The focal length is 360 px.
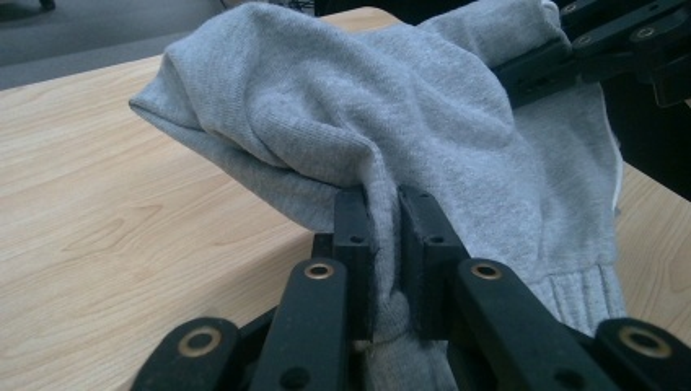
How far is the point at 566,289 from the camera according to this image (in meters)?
0.141

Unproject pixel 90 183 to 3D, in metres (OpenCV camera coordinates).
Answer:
(-0.186, -0.009, 0.254)

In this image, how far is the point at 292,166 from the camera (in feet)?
0.339

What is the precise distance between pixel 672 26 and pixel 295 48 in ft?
0.445

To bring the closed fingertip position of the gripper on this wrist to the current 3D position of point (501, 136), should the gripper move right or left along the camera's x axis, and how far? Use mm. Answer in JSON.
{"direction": "right", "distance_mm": 53}

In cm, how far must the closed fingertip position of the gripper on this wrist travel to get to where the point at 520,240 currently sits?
5.6

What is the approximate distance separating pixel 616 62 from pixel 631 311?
19.8cm

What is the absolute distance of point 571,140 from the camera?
0.180 meters

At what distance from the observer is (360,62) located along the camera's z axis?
4.60 inches

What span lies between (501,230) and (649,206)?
11.73 inches

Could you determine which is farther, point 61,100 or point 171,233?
point 61,100

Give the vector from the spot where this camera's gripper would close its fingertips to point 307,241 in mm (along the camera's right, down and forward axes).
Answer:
(-37, 25, 135)

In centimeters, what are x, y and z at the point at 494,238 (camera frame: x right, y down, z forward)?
(5.1, 1.5, 12.2)

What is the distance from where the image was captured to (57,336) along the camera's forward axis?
0.190 m

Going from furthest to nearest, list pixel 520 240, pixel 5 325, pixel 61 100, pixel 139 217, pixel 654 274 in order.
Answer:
pixel 61 100, pixel 654 274, pixel 139 217, pixel 5 325, pixel 520 240

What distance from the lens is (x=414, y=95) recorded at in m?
0.125

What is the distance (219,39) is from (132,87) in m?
0.283

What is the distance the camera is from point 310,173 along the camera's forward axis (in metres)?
0.103

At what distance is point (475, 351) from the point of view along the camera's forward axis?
67mm

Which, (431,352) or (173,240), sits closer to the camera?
(431,352)

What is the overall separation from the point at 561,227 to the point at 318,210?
0.419 ft

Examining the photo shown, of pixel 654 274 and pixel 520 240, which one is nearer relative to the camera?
pixel 520 240

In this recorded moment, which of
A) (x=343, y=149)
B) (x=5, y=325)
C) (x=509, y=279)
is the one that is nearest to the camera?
(x=509, y=279)

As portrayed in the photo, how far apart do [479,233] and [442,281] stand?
0.049 meters

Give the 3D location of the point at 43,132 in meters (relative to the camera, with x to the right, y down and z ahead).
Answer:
(-0.240, -0.050, 0.278)

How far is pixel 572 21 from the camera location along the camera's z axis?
17.2 cm

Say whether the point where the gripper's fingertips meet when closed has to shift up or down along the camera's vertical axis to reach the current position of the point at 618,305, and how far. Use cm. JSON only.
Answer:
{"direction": "down", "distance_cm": 3.6}
